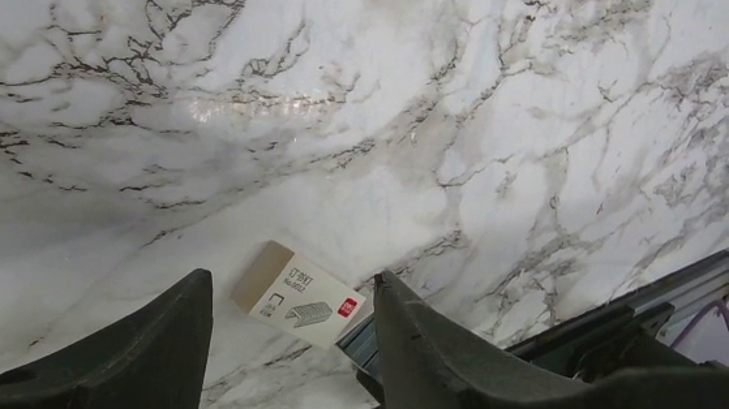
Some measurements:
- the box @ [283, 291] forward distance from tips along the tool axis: 2.5 cm
